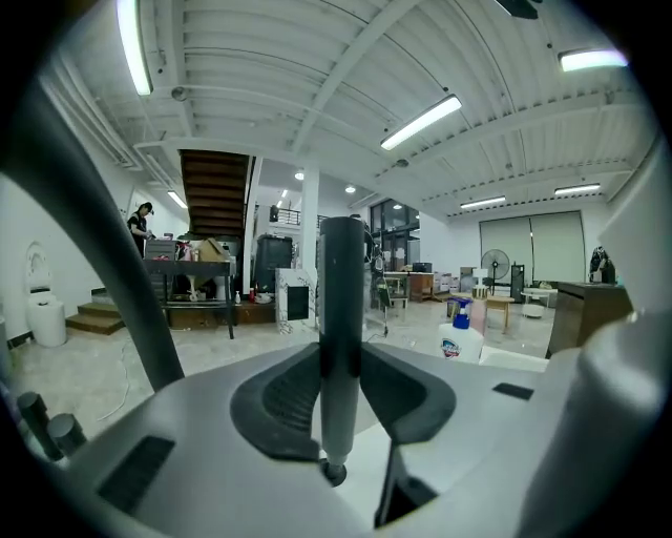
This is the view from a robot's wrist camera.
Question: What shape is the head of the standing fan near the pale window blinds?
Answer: The head of the fan is round.

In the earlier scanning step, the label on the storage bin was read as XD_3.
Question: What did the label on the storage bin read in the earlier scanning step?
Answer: The label on the storage bin was read as XD_3.

Question: Which lies at the greater depth: the spot at pixel (314,212) or the spot at pixel (454,252)? Reply in plain English.
Answer: The farther one is the spot at pixel (454,252).

Question: please estimate depth for the brown staircase @ (215,194)
Reply in plain English.
Answer: Maybe 2.48 metres.

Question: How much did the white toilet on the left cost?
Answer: The photo doesn't show a price, so I can't tell what the toilet cost.

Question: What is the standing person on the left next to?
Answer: A dark table with things on it

Question: Tell me how far into the scene the spot at pixel (443,219) sits, measured from the camera. Reply in plain English.
Answer: The depth is 4.73 metres.

